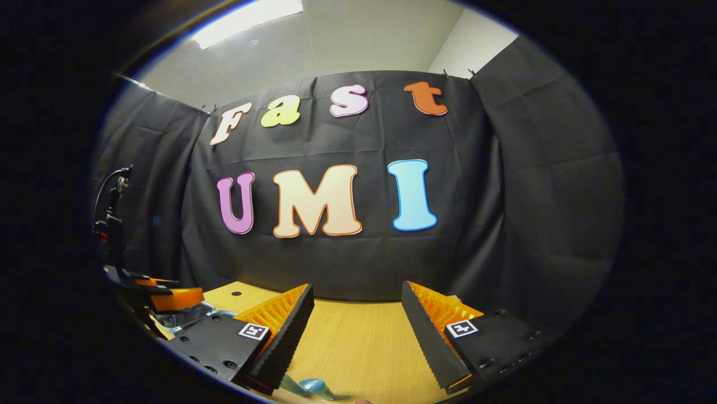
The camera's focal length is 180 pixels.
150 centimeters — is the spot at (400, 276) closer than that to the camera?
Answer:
Yes.
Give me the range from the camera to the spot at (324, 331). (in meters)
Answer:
0.462 meters.
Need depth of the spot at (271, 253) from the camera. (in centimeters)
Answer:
70.2 centimeters.
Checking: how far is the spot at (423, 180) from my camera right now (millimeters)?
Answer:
682 millimeters.
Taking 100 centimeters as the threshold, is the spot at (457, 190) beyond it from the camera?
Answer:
No.
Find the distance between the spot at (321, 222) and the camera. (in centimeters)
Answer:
69.1 centimeters.
